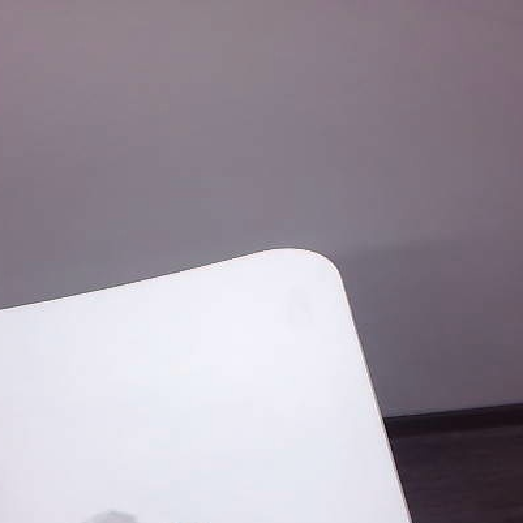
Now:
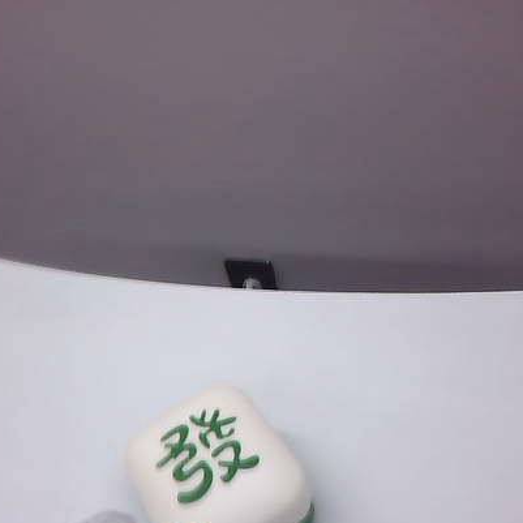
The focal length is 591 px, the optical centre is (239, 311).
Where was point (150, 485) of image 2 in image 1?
out of view
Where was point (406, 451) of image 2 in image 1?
[96, 430]
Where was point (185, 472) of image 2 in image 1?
out of view
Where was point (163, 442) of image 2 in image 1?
out of view
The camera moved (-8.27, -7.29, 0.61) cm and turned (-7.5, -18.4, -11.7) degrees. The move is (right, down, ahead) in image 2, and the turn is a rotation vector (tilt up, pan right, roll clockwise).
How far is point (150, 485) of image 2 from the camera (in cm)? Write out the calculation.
Match in image 1: out of view, so can't triangulate
Depth ≈ 33.9 cm
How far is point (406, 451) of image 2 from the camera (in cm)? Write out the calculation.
Match in image 1: (96, 430)
Lens distortion: small
Corrected for the turn = (96, 430) rotated by (7.5, 18.4, 11.7) degrees = (276, 338)
Parallax in x = 276 - 406 = -130 px
Pixels from centre = 276 - 239 = 37 px
Depth = (focal length * move right - pixels from centre * move ahead) / parallax = (591 * (-8.27) - 37 * 0.61) / (-130) = (-4887.57 - 22.57) / (-130) = -4910.14 / (-130) = 37.8 cm
